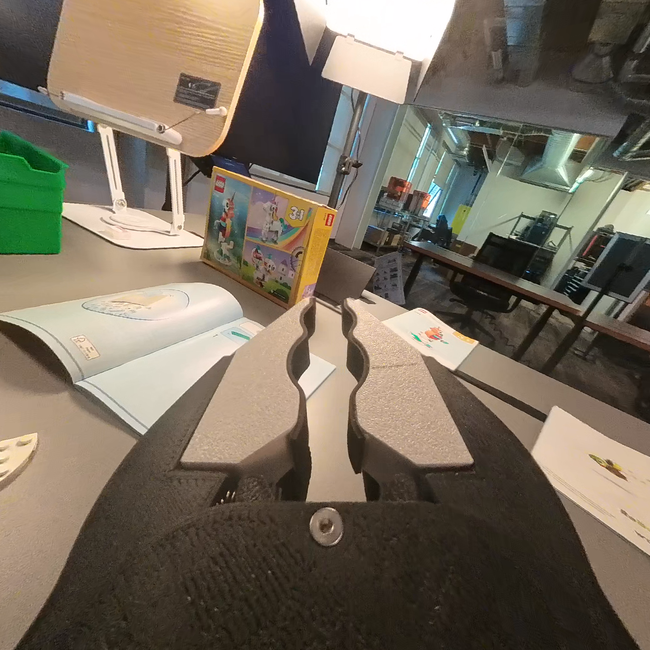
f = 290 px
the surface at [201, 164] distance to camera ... 148.7 cm
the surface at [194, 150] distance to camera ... 42.1 cm
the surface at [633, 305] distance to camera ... 384.4 cm
